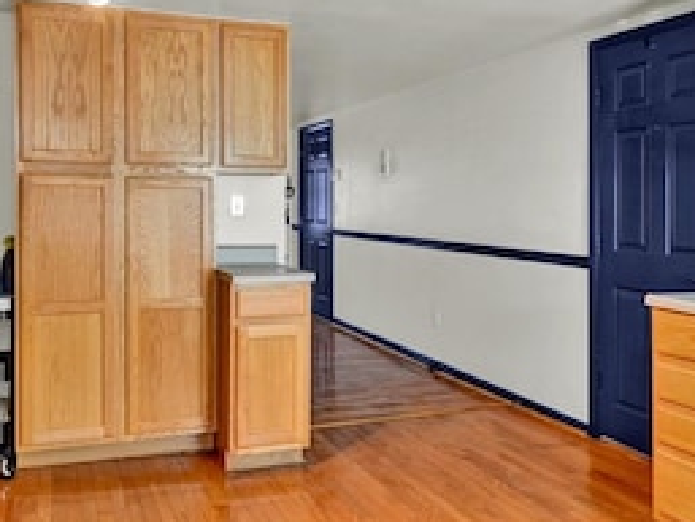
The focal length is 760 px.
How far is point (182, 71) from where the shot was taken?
368 cm

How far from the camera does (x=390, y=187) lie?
6363mm

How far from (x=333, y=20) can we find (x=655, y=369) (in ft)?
7.27

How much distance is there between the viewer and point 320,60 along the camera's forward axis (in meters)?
4.89

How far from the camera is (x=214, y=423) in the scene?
12.6 feet

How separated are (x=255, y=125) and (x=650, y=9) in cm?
201

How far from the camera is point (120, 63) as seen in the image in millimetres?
3547

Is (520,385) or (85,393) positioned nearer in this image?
(85,393)

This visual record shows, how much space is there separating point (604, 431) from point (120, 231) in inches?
106

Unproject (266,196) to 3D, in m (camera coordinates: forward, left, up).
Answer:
(4.49, 0.49, 0.40)

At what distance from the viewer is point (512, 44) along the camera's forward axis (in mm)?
4452

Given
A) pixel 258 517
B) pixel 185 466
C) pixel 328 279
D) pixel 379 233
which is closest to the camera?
pixel 258 517

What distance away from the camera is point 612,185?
13.2 ft

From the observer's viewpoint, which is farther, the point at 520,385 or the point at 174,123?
the point at 520,385

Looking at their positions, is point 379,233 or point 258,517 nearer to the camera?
point 258,517

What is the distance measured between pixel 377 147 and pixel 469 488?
145 inches

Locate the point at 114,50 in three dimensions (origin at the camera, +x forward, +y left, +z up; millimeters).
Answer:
(3531, 1118, 1018)

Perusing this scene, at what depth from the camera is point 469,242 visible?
526 cm

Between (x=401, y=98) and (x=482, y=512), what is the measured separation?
3.75 m

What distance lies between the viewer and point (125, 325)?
144 inches

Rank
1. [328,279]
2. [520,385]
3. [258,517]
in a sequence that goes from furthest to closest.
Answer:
[328,279] > [520,385] > [258,517]

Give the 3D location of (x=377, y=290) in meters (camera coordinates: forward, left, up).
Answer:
(6.65, -0.24, -0.23)

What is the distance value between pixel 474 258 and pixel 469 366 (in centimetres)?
74
